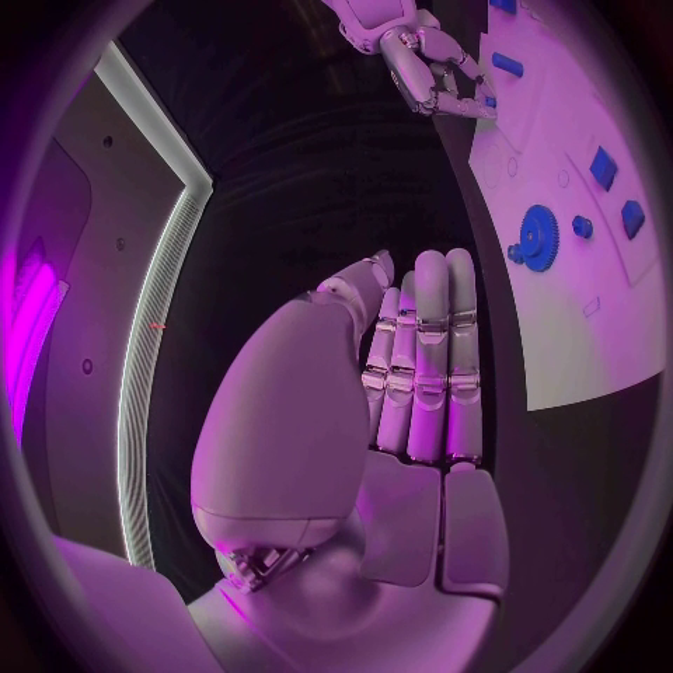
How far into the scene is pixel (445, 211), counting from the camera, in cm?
61.6 cm
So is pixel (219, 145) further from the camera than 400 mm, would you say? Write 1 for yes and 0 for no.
1
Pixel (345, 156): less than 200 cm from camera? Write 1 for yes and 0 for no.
1
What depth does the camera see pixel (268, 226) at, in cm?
93.4 cm
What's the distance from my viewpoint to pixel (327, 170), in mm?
861 mm
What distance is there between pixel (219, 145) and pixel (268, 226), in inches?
39.5 in
